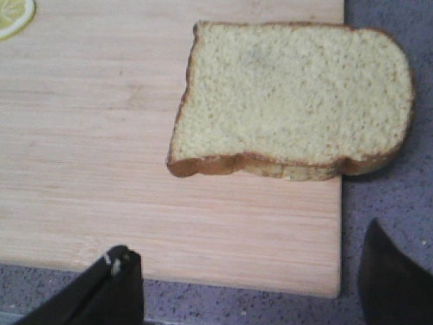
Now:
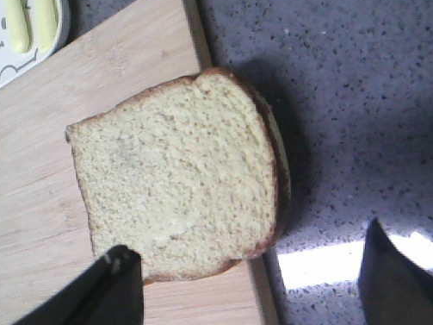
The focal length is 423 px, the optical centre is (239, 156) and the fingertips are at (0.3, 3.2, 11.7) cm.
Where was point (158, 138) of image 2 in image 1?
[302, 55]
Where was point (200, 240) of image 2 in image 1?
[317, 137]
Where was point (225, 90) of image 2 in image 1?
[383, 44]
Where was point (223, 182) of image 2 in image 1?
[359, 101]
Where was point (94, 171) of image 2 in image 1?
[213, 59]
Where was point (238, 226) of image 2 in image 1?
[362, 135]
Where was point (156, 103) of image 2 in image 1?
[310, 33]
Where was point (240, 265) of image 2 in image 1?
[333, 180]
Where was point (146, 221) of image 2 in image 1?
[259, 110]
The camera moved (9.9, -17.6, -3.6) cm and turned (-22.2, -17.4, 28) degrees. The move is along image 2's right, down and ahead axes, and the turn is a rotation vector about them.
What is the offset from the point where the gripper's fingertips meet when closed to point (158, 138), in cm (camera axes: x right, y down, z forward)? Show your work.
Match in image 1: (302, 55)
Lens distortion: small
Without the rotation = (302, 55) rotated by (22.2, 17.4, -28) degrees = (347, -223)
Disparity in y = -223 - 138 = -361 px
Pixels from centre = -223 - 156 = -379 px
Depth = (focal length * move down - pixels from centre * move ahead) / disparity = (423 * (-17.6) - (-379) * (-3.6)) / (-361) = (-7444.8 - 1364.4) / (-361) = -8809.2 / (-361) = 24.4 cm
Right of the camera = (x - centre x) * depth / focal length = (158 - 239) * 24.4 / 423 = -4.7 cm
Down from the camera = (y - centre y) * depth / focal length = (138 - 156) * 24.4 / 423 = -1.0 cm
From the fingertips = (right, down, depth) - fingertips = (-4.7, -1.0, 24.4) - (0.3, 3.2, 11.7) = (-5.0, -4.2, 12.7) cm
Between the fingers? no
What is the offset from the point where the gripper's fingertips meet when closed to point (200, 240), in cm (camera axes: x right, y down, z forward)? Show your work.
Match in image 1: (317, 137)
Lens distortion: small
Without the rotation = (317, 137) rotated by (22.2, 17.4, -28) degrees = (408, -127)
Disparity in y = -127 - 240 = -367 px
Pixels from centre = -127 - 156 = -283 px
Depth = (focal length * move down - pixels from centre * move ahead) / disparity = (423 * (-17.6) - (-283) * (-3.6)) / (-367) = (-7444.8 - 1018.8) / (-367) = -8463.6 / (-367) = 23.1 cm
Right of the camera = (x - centre x) * depth / focal length = (200 - 239) * 23.1 / 423 = -2.1 cm
Down from the camera = (y - centre y) * depth / focal length = (240 - 156) * 23.1 / 423 = 4.6 cm
From the fingertips = (right, down, depth) - fingertips = (-2.1, 4.6, 23.1) - (0.3, 3.2, 11.7) = (-2.4, 1.4, 11.4) cm
Between the fingers? no
